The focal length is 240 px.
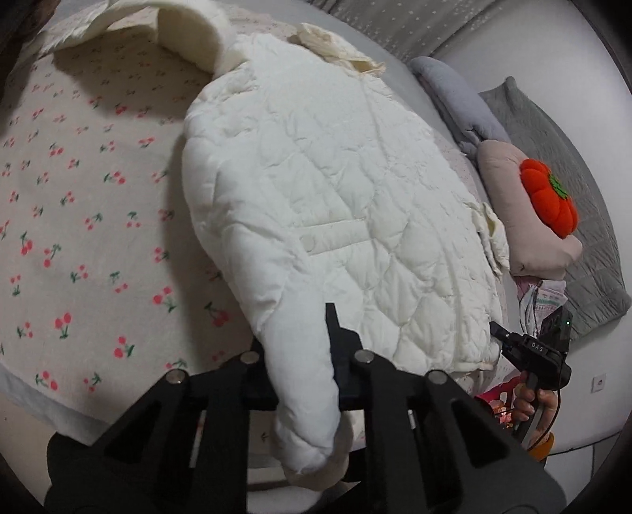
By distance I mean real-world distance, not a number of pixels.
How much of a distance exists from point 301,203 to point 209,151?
80 millimetres

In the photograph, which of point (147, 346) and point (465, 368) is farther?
point (465, 368)

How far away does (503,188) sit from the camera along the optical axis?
0.643 metres

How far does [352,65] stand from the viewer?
356 millimetres

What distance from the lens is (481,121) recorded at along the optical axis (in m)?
0.699

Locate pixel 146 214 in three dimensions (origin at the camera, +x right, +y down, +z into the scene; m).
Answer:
(-0.114, -0.028, 0.146)

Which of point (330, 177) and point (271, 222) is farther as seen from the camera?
point (330, 177)

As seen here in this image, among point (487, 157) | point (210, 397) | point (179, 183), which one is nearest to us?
point (210, 397)

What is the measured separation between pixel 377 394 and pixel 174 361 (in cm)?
12.4

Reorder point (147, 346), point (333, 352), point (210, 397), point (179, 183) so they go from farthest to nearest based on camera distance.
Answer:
point (179, 183)
point (147, 346)
point (333, 352)
point (210, 397)

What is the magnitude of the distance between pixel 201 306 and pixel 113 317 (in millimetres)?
62

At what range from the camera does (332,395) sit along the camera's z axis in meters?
0.070

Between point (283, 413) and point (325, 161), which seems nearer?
point (283, 413)

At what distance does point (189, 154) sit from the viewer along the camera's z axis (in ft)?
0.375

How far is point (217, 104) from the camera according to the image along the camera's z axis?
149mm

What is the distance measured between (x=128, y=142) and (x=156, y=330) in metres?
0.152

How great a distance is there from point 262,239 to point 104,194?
14.0cm

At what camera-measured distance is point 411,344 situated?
0.167 meters

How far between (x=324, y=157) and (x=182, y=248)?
0.459 ft

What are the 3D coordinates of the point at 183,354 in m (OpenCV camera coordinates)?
(-0.077, 0.064, 0.130)

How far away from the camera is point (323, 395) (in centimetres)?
7.0

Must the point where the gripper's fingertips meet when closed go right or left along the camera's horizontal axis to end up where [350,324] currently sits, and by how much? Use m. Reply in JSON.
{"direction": "right", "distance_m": 0.030}

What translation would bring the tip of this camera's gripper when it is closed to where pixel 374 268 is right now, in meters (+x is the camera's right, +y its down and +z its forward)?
(0.053, -0.023, 0.055)

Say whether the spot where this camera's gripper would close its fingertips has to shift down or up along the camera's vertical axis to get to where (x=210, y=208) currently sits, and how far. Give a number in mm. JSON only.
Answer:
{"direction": "up", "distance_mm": 55}

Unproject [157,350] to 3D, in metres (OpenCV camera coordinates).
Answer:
(-0.092, 0.060, 0.122)

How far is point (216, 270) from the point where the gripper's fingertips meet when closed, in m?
0.073

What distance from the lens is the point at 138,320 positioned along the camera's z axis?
122 millimetres
